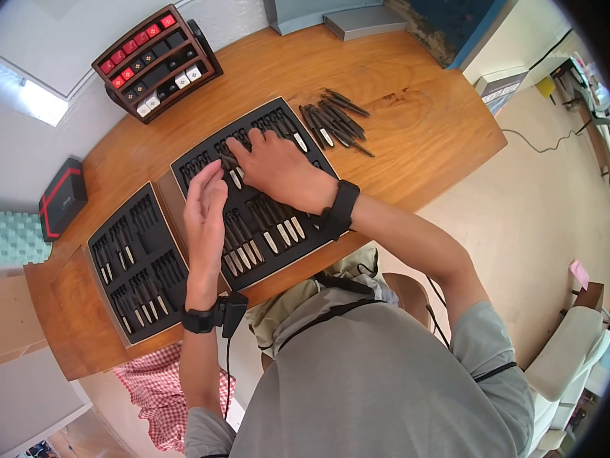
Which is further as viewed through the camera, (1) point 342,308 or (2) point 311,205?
(1) point 342,308

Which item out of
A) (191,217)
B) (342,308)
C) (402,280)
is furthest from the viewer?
(402,280)

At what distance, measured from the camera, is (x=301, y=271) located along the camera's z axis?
0.358m

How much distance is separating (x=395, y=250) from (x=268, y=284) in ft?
0.647

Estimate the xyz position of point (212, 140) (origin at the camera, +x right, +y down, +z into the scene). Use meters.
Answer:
(-0.148, -0.148, 0.345)

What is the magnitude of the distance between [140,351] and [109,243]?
0.768 feet

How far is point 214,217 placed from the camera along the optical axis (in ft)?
0.808

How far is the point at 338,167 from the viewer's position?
362 mm

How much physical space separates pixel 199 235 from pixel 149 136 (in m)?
0.291

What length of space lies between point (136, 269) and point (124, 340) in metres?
0.181

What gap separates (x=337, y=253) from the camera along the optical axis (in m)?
0.360

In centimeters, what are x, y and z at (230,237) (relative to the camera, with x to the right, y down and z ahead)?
(-11.2, 1.2, 34.2)

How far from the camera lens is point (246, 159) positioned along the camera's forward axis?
287 mm

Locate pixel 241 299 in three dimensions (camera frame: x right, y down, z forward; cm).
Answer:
(-8.5, 9.7, 30.1)

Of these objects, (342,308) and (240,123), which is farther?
(342,308)

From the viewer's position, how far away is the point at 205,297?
0.858ft

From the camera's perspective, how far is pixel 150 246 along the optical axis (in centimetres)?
34.0

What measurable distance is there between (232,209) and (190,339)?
0.655 feet

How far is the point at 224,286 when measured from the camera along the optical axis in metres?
0.334

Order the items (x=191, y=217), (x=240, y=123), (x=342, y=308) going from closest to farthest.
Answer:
1. (x=191, y=217)
2. (x=240, y=123)
3. (x=342, y=308)

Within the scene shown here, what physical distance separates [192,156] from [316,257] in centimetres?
26.1

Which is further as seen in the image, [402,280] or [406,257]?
[402,280]

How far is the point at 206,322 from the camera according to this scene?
0.868 feet
